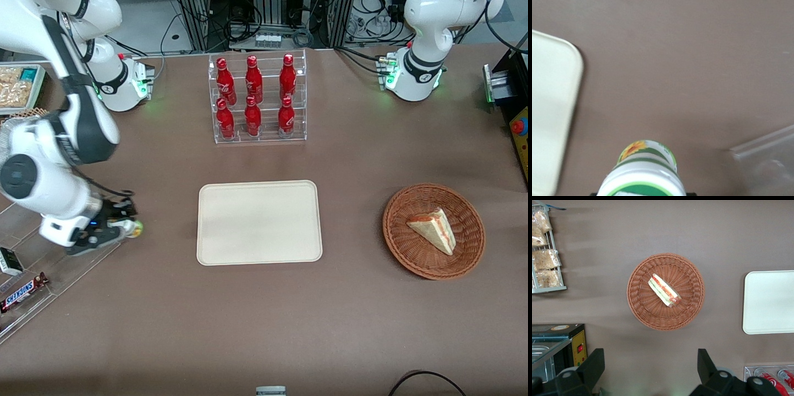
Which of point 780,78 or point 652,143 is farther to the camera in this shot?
point 780,78

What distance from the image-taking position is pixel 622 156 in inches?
7.32

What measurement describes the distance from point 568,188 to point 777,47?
386 mm

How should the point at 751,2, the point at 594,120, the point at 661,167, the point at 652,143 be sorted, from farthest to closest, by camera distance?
the point at 594,120, the point at 751,2, the point at 652,143, the point at 661,167

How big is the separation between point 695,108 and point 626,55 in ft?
0.414

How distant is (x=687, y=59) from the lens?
34.8 cm

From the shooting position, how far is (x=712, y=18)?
1.112ft

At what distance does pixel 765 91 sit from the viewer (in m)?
0.347

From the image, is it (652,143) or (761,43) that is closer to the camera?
(652,143)

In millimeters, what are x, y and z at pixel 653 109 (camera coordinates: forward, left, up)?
(360, 14, -18)

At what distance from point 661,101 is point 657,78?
0.113ft

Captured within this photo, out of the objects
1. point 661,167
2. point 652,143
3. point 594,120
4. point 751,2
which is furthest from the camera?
point 594,120

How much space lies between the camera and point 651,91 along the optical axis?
1.170 feet

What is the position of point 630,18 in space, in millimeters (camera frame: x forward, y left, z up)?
(345, 46, 111)

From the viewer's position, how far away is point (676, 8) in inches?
13.39

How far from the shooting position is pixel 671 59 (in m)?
0.349

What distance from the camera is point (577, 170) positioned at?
0.380m

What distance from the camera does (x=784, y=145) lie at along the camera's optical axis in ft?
1.162

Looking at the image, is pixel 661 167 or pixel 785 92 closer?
pixel 661 167

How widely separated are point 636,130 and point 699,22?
18.0 centimetres

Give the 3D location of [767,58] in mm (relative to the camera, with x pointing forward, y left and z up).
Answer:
(341, -145, 55)

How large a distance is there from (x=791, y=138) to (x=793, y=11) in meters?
0.178

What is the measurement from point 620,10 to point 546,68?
140 mm
